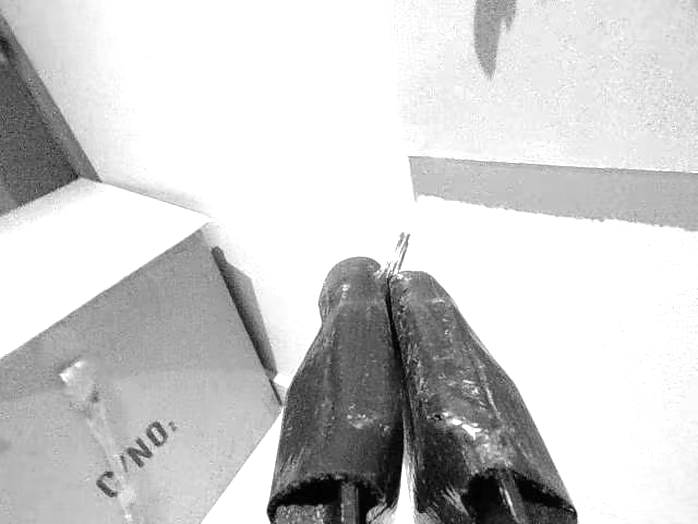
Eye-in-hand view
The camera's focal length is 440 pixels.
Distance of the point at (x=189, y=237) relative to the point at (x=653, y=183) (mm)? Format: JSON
{"value_mm": 540}
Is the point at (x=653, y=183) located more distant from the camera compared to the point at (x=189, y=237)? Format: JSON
{"value": false}
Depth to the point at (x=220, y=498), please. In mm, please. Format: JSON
{"value_mm": 816}
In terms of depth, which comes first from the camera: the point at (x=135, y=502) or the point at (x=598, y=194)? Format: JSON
{"value": "point at (x=598, y=194)"}
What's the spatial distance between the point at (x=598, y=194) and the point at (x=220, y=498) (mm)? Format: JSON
{"value_mm": 814}
